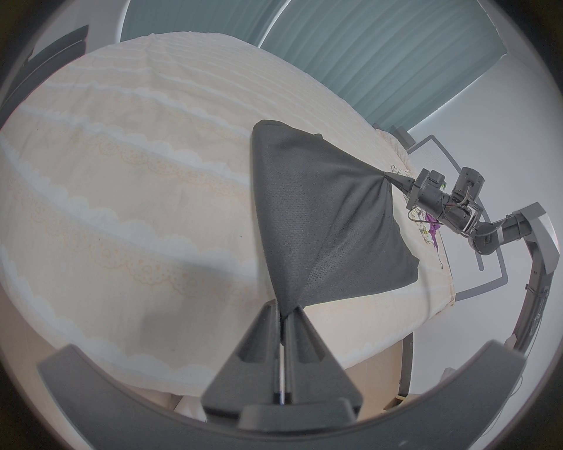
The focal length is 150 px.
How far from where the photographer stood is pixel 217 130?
0.143 m

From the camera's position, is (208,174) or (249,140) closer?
(208,174)

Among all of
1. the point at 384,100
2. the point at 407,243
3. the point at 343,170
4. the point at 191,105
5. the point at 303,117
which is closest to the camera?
the point at 191,105

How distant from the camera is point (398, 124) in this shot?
1283 mm

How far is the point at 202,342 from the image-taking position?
0.067 metres

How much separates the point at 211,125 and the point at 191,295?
16.9 cm

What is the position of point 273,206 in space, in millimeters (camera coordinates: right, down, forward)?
(-6, -14, 115)

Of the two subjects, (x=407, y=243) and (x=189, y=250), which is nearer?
(x=189, y=250)

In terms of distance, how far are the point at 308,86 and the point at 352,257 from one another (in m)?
0.752

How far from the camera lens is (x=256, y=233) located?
0.116 metres

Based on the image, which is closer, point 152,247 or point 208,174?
point 152,247

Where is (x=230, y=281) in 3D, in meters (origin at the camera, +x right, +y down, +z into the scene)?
(-0.032, 0.036, 0.091)

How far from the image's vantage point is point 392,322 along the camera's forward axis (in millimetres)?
162

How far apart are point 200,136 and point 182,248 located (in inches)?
4.50

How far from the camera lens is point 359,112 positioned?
1.259 meters

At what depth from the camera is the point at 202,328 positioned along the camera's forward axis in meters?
0.071

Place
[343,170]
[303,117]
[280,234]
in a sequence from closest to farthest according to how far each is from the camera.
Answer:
[280,234], [343,170], [303,117]

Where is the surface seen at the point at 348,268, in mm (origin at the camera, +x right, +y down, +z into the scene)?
(67, 43, 141)

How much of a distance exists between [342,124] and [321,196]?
1.546ft

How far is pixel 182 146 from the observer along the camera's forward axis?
0.114 meters

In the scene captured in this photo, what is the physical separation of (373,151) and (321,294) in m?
0.644

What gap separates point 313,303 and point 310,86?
828mm

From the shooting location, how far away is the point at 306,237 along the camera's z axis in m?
0.120
